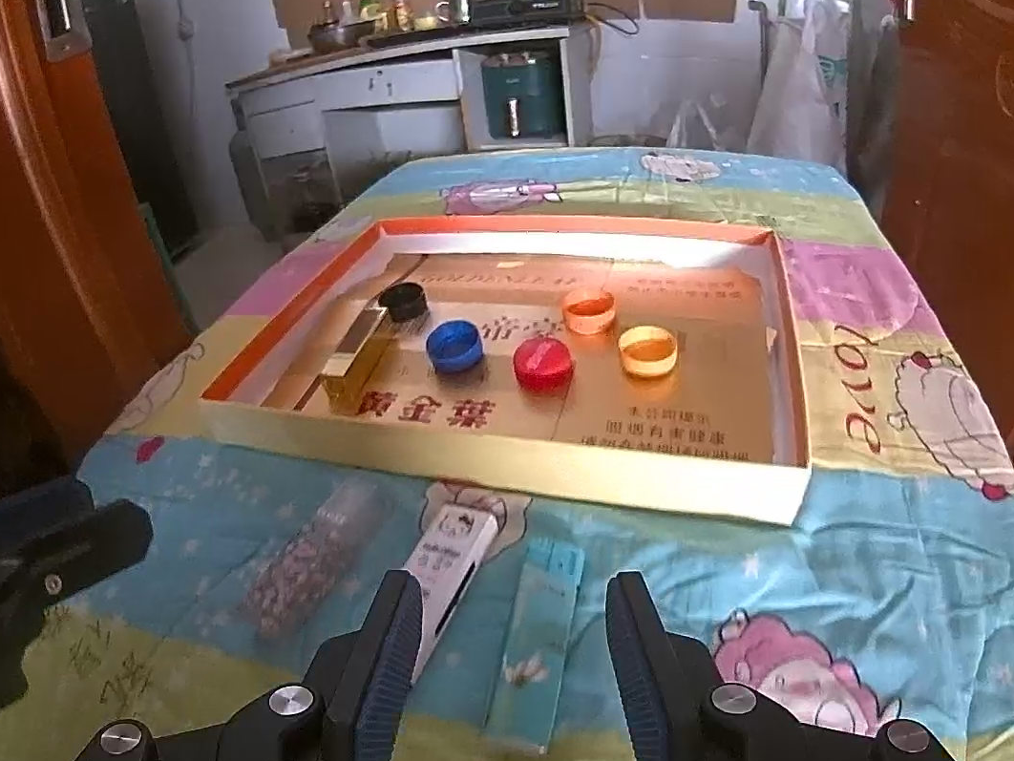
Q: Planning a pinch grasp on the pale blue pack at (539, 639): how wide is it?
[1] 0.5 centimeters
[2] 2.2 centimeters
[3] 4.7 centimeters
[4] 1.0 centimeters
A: 2
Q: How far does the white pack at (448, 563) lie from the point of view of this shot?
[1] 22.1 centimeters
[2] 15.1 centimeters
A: 1
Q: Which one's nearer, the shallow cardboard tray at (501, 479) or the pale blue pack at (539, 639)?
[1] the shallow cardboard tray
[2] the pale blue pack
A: 2
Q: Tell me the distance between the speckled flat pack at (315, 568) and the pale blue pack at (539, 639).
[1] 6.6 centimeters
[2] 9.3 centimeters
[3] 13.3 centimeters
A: 2
